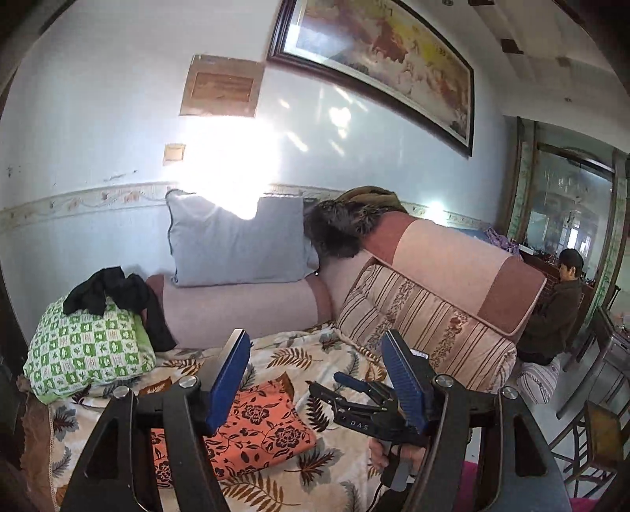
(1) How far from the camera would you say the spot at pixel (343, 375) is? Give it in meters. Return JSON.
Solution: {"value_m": 0.355}
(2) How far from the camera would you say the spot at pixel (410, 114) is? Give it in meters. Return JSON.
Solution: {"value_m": 1.218}
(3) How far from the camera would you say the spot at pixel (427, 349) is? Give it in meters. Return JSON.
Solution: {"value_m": 0.761}
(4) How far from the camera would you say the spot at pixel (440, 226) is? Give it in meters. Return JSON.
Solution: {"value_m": 0.890}
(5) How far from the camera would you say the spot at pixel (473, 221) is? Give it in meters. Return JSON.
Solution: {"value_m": 2.117}
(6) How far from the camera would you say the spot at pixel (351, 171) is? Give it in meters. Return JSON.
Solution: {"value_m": 1.202}
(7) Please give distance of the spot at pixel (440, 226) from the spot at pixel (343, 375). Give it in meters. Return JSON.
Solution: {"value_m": 0.795}
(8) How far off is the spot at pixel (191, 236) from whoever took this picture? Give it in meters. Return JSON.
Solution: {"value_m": 0.817}
